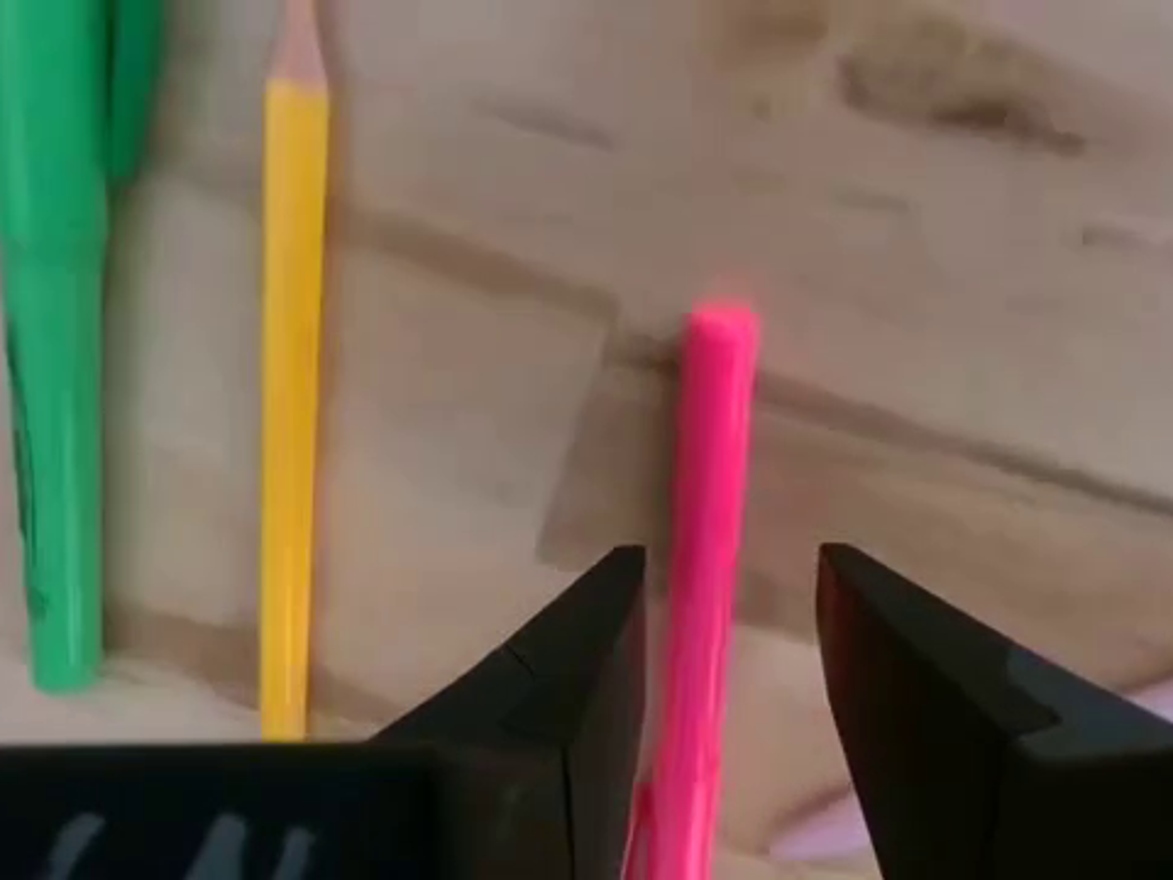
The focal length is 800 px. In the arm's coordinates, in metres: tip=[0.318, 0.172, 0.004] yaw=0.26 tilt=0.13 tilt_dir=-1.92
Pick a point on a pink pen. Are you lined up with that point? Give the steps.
Pink pen: pixel (714, 492)
Spot straight below the gripper: (743, 545)
Offset right in the picture: about -0.005 m
Offset up in the picture: about 0.010 m
Picture right, in the arm's axes = (cos(yaw), sin(yaw)) = (cos(0.26), sin(0.26)) = (0.966, 0.257)
Picture up, in the arm's axes = (-sin(yaw), cos(yaw)) = (-0.257, 0.966)
Move = offset right * picture right + offset up * picture up = -0.005 * (0.966, 0.257) + 0.010 * (-0.257, 0.966) = (-0.007, 0.008) m
Target = tip + move = (0.318, 0.172) + (-0.007, 0.008) = (0.311, 0.180) m
Distance to move = sqrt((-0.007)^2 + 0.008^2) = 0.011 m
Lined up (within 0.02 m)? 0.011 < 0.02, so yes
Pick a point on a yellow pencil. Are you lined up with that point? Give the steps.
Yellow pencil: pixel (292, 367)
Spot straight below the gripper: (743, 545)
Offset right in the picture: about -0.061 m
Offset up in the picture: about 0.028 m
Picture right, in the arm's axes = (cos(yaw), sin(yaw)) = (cos(0.26), sin(0.26)) = (0.966, 0.257)
Picture up, in the arm's axes = (-sin(yaw), cos(yaw)) = (-0.257, 0.966)
Move = offset right * picture right + offset up * picture up = -0.061 * (0.966, 0.257) + 0.028 * (-0.257, 0.966) = (-0.066, 0.011) m
Target = tip + move = (0.318, 0.172) + (-0.066, 0.011) = (0.252, 0.183) m
Distance to move = sqrt((-0.066)^2 + 0.011^2) = 0.067 m
Lined up (within 0.02 m)? 0.067 >= 0.02, so no
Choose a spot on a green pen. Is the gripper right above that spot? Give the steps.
Green pen: pixel (42, 321)
Spot straight below the gripper: (743, 545)
Offset right in the picture: about -0.089 m
Offset up in the picture: about 0.035 m
Picture right, in the arm's axes = (cos(yaw), sin(yaw)) = (cos(0.26), sin(0.26)) = (0.966, 0.257)
Picture up, in the arm's axes = (-sin(yaw), cos(yaw)) = (-0.257, 0.966)
Move = offset right * picture right + offset up * picture up = -0.089 * (0.966, 0.257) + 0.035 * (-0.257, 0.966) = (-0.095, 0.011) m
Target = tip + move = (0.318, 0.172) + (-0.095, 0.011) = (0.223, 0.183) m
Distance to move = sqrt((-0.095)^2 + 0.011^2) = 0.096 m
Lined up (within 0.02 m)? 0.096 >= 0.02, so no
